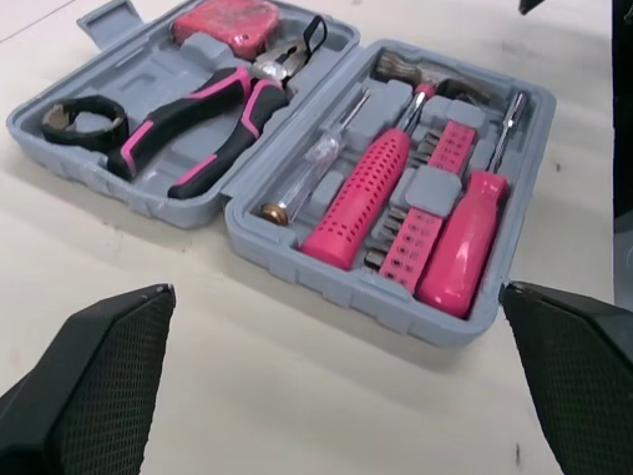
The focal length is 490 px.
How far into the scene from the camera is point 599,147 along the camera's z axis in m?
0.31

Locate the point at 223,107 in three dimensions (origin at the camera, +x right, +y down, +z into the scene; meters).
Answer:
(-0.052, -0.072, 0.277)

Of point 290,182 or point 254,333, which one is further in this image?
point 290,182

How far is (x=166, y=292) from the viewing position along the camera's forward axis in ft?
0.31

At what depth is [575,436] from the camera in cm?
7.6

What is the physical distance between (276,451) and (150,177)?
142mm

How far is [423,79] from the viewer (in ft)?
1.02

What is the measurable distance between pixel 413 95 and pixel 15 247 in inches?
9.11

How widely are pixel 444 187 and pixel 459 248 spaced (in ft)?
0.13

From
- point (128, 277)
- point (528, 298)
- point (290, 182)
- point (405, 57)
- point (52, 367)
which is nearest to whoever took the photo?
point (52, 367)

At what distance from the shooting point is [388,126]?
27.6 cm

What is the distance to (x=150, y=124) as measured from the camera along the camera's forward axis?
0.808ft

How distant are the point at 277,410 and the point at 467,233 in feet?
0.36

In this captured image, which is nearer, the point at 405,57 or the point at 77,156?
the point at 77,156

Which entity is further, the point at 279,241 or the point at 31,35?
the point at 31,35

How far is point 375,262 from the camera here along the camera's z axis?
210mm

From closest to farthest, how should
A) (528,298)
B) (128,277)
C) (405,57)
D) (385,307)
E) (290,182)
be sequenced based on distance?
(528,298) → (385,307) → (128,277) → (290,182) → (405,57)

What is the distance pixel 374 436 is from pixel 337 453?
1.5 centimetres

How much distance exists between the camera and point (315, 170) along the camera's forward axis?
0.24 metres

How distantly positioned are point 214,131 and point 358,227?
0.10 meters

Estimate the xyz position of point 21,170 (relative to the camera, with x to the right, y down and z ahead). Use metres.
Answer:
(-0.154, -0.035, 0.252)

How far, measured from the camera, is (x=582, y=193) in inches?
10.93

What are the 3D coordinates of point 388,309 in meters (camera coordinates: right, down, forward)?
(0.028, 0.029, 0.193)
